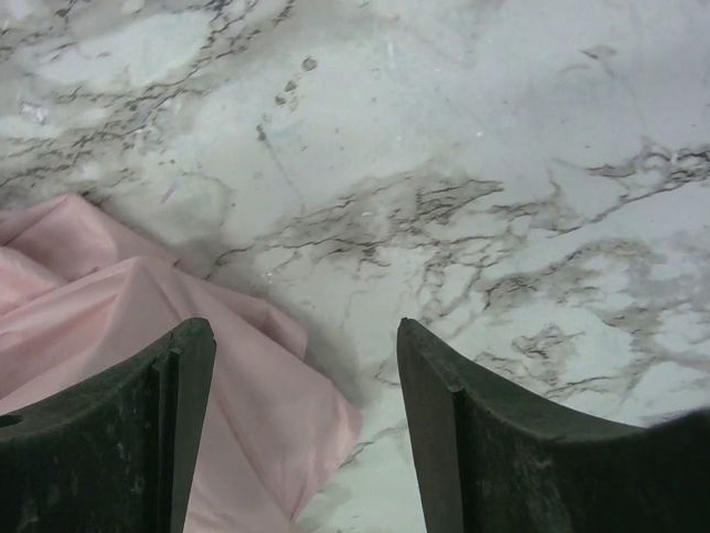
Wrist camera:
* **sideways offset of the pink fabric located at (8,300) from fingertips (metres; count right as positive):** -0.12
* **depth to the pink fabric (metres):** 0.19
